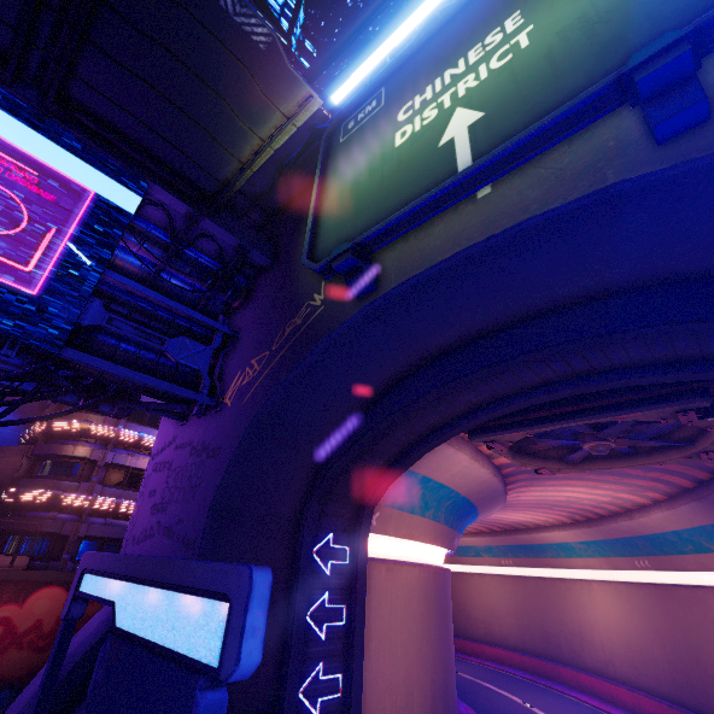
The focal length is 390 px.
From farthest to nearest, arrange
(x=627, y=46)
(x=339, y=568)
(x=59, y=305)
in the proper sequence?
(x=339, y=568)
(x=59, y=305)
(x=627, y=46)

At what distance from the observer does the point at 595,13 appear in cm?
547

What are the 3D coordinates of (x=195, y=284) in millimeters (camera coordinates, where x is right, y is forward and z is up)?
(-4740, 11217, 2156)

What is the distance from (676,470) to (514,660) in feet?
104

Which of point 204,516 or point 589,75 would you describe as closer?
point 589,75

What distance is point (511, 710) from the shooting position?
25823 mm

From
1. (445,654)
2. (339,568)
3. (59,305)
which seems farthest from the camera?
(445,654)

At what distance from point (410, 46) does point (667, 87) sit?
6.67 m

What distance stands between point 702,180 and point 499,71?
3.73 meters

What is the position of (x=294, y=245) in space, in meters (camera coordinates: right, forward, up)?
(-1.80, 11.00, 3.22)

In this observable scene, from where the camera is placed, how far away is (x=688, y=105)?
4.36m

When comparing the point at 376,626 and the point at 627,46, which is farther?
the point at 376,626

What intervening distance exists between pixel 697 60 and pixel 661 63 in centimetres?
48

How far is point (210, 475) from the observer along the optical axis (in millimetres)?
9169

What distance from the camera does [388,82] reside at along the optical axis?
9.40 m

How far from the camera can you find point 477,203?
21.5 ft

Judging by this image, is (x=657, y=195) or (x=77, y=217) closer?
(x=657, y=195)

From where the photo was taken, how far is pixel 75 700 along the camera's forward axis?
8.80 m

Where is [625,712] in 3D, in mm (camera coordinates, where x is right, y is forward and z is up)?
(18039, 26813, -23884)

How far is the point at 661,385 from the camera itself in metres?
8.64

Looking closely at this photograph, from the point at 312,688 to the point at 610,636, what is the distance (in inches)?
1244

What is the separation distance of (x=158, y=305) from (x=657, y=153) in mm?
11353

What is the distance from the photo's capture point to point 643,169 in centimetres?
478
